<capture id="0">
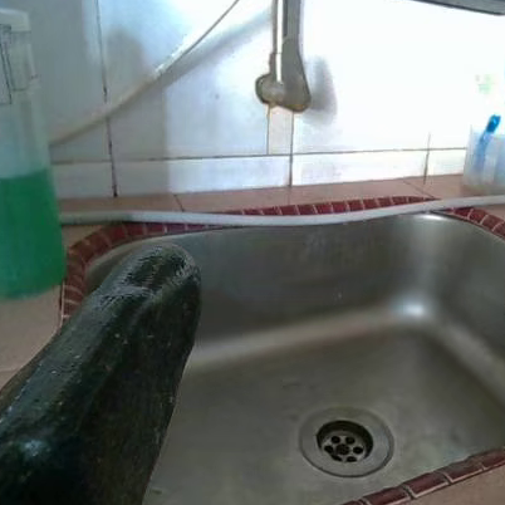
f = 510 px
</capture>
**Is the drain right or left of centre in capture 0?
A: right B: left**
A

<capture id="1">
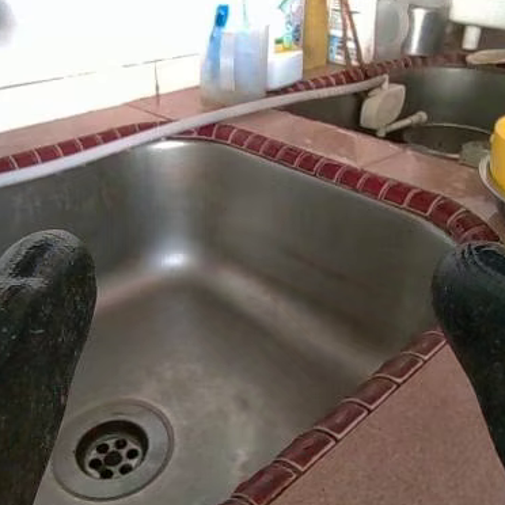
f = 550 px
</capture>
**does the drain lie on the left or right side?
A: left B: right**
A

